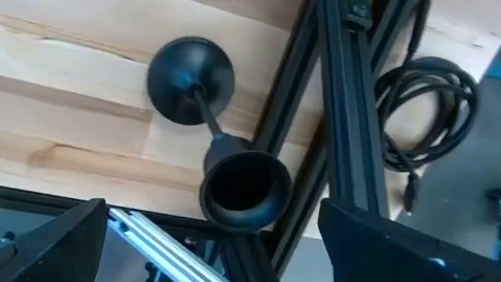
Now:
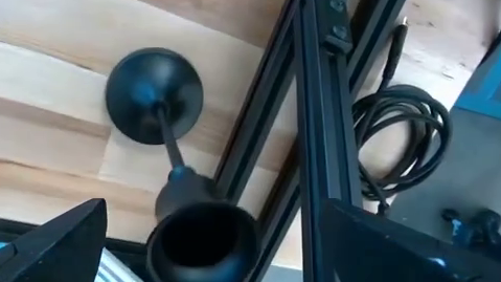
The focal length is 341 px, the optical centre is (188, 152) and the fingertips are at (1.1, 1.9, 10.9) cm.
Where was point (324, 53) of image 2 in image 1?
[346, 31]
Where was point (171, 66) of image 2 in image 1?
[204, 52]
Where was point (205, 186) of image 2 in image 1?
[243, 145]
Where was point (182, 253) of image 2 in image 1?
[227, 199]
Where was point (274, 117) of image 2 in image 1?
[301, 96]
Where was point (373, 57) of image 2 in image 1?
[396, 32]
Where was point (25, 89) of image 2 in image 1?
[78, 81]
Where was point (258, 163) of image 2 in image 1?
[288, 138]
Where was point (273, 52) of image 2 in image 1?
[299, 34]
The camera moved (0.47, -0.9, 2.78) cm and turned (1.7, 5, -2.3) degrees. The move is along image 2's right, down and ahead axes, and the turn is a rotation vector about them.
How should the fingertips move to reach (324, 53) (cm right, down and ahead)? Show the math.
Same point in image 1: (346, 31)
Lens distortion: small
Without the rotation = (346, 31) rotated by (-1.7, -5, 2.3) degrees = (314, 52)
Shift in x = 314 - 324 = -10 px
Pixels from centre = 314 - 188 = 126 px
Depth = (focal length · move right - pixels from centre · move ahead) / shift = (341 · 0.47 - 126 · 2.78) / (-10) = (160.27 - 350.28) / (-10) = -190.01 / (-10) = 19.0 cm
Right of the camera = (x - centre x) · depth / focal length = (324 - 188) · 19.0 / 341 = 7.6 cm
Down from the camera = (y - centre y) · depth / focal length = (53 - 152) · 19.0 / 341 = -5.5 cm
From the fingertips = (right, down, depth) - fingertips = (7.6, -5.5, 19.0) - (1.1, 1.9, 10.9) = (6.5, -7.4, 8.1) cm
Would closing now pinch that exact spot? no
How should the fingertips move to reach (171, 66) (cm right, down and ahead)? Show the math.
Same point in image 1: (204, 52)
Lens distortion: small
Without the rotation = (204, 52) rotated by (-1.7, -5, 2.3) degrees = (178, 63)
Shift in x = 178 - 171 = 7 px, too small to triangulate
Estimated depth ≈ 23.8 cm
Right of the camera = (x - centre x) · depth / focal length = (171 - 188) · 23.8 / 341 = -1.2 cm
Down from the camera = (y - centre y) · depth / focal length = (66 - 152) · 23.8 / 341 = -6.0 cm
From the fingertips = (right, down, depth) - fingertips = (-1.2, -6.0, 23.8) - (1.1, 1.9, 10.9) = (-2.3, -7.9, 12.9) cm
Would closing now pinch that exact spot? no
